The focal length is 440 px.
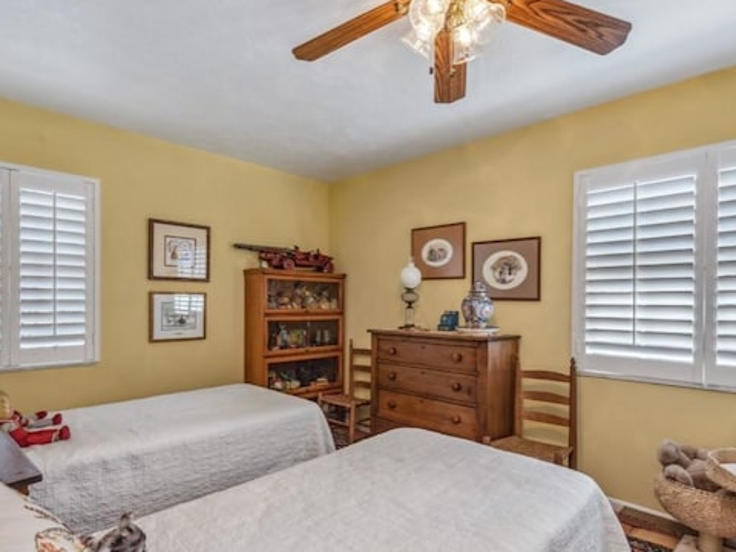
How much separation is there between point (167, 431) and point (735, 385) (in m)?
2.98

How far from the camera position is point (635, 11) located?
75.0 inches

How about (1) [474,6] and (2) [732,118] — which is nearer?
(1) [474,6]

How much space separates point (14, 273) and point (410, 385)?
2652mm

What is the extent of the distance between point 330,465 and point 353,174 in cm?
315

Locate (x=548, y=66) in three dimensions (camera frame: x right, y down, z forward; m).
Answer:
(0.93, -1.07, 2.34)

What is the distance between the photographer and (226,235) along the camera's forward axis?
3823mm

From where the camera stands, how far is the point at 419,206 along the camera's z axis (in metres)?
3.82

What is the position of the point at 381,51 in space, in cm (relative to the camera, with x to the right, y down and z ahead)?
(6, -109, 224)

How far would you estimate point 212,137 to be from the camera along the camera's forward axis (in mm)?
3399

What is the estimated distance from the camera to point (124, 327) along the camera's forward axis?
3229 mm

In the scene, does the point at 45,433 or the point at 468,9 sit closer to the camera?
the point at 468,9

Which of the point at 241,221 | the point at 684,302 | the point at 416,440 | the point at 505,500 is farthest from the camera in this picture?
the point at 241,221

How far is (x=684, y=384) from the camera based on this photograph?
2383 millimetres

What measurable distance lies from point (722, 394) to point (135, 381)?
3.76 meters

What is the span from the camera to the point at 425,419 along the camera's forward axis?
300 cm

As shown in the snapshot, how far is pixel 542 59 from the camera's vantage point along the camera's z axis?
2.27m

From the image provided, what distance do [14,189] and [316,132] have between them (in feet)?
6.39

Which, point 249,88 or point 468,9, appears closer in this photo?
point 468,9

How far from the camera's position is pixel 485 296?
3.07 meters

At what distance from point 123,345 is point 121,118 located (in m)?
1.57

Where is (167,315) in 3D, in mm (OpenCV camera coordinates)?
(-1557, 315, 3437)

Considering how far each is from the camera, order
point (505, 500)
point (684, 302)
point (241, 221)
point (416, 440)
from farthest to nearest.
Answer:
point (241, 221) → point (684, 302) → point (416, 440) → point (505, 500)
